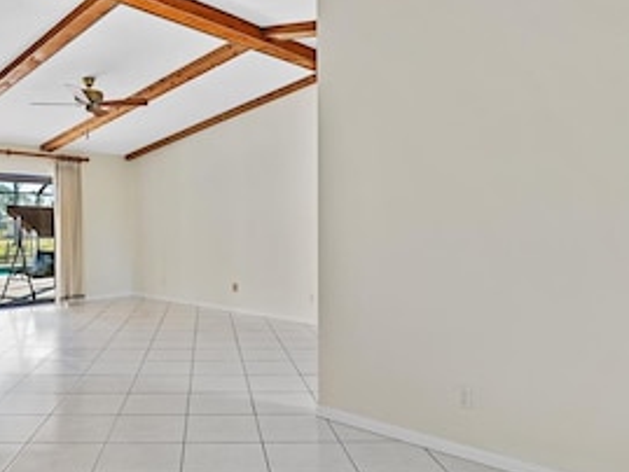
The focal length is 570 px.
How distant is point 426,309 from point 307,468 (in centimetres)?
110

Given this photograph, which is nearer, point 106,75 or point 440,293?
point 440,293

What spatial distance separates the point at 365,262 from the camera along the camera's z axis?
3604mm

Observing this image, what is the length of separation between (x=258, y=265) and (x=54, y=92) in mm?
3369

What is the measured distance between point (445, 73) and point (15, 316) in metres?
6.58

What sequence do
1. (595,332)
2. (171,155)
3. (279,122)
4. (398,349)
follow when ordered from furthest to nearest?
1. (171,155)
2. (279,122)
3. (398,349)
4. (595,332)

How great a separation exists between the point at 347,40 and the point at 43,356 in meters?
3.97

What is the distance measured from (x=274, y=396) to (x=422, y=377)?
1279mm

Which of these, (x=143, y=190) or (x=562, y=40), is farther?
(x=143, y=190)

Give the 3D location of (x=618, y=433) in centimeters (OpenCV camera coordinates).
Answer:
(134, 90, 289)

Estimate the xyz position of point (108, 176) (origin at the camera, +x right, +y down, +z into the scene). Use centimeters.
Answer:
(-348, -99, 903)

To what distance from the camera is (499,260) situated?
3155mm

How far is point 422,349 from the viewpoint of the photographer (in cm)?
340

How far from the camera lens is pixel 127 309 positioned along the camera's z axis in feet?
26.4

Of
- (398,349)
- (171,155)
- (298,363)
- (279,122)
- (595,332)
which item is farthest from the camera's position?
(171,155)

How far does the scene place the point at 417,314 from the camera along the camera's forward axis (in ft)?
11.2

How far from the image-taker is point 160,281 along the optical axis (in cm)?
906

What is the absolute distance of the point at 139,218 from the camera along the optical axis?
30.7 ft

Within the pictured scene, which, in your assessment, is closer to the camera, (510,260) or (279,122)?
(510,260)

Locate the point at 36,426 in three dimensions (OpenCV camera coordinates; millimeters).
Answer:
(-1765, 1200, 3340)

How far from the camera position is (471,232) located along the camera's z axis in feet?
10.6

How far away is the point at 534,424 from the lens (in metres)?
3.08

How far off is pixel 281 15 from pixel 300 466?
11.5 ft
